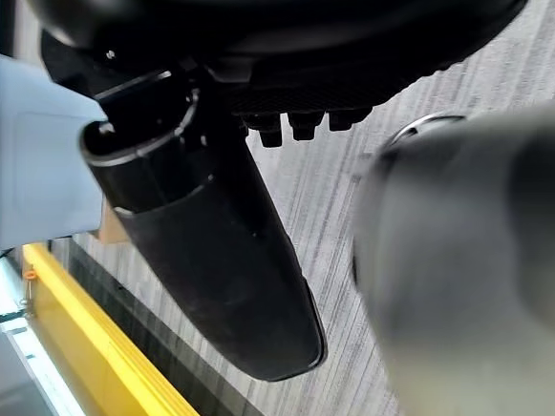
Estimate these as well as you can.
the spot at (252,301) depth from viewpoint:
9 cm.
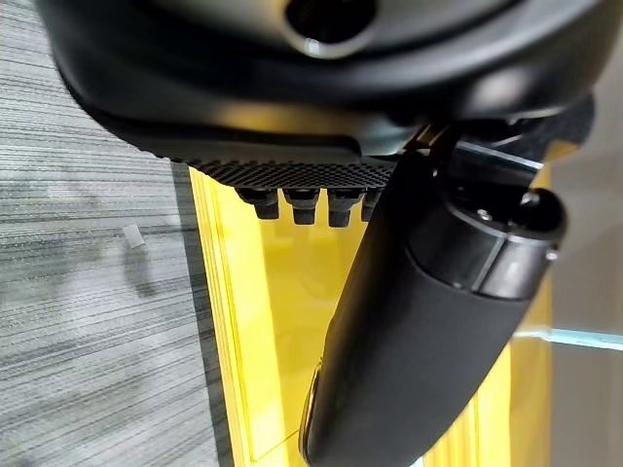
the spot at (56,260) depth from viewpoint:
50 cm.
